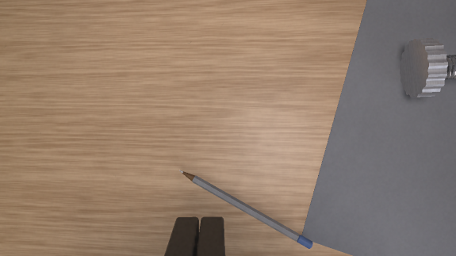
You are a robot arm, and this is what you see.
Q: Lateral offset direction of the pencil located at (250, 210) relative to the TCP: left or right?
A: Right.
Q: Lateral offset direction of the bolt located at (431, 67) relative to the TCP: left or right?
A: Right.
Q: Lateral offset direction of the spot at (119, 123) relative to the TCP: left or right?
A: Left.
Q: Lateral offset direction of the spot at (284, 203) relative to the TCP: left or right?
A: Right.
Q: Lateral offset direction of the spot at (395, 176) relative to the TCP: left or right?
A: Right.
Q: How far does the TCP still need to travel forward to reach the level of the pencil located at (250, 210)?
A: 4.2 in.
